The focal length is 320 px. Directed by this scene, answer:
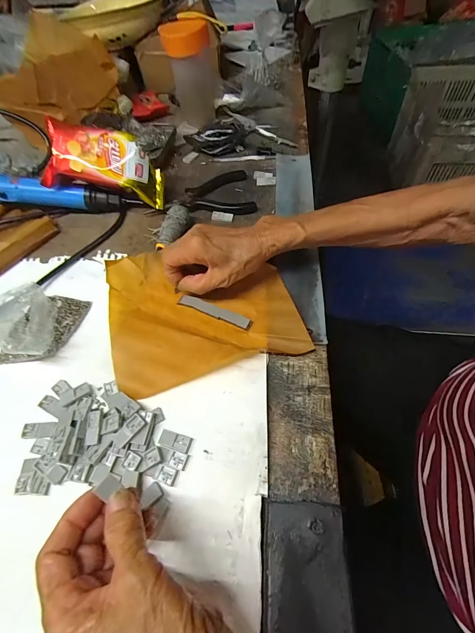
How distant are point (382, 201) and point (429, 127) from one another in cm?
120.4

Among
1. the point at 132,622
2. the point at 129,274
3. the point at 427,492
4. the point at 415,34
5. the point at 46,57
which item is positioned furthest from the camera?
the point at 415,34

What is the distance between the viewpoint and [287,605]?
206 mm

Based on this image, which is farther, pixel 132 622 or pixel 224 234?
pixel 224 234

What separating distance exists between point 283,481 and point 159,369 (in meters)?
0.15

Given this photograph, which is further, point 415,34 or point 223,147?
point 415,34

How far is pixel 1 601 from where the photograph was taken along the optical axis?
22.2cm

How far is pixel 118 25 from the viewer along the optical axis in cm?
59.6

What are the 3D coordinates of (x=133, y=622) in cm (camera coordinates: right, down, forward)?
(-4.8, 14.1, 14.5)

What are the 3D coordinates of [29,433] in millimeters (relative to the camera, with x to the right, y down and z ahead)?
(-191, 107, 288)

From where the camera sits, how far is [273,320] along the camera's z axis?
33.3cm

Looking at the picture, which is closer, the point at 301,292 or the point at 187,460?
the point at 187,460

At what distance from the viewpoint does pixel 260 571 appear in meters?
0.22

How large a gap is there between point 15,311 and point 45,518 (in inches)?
8.62

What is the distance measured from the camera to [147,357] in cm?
30.7

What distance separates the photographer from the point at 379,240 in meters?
0.33

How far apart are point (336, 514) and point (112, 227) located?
16.70 inches

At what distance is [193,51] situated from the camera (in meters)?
0.50

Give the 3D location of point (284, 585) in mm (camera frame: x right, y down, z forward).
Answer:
(32, 181, 212)

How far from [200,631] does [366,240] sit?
1.088ft

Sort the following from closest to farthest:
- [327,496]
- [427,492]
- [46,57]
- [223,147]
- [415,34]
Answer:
[327,496]
[427,492]
[223,147]
[46,57]
[415,34]

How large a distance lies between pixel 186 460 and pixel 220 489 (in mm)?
36

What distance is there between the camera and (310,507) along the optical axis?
237 mm
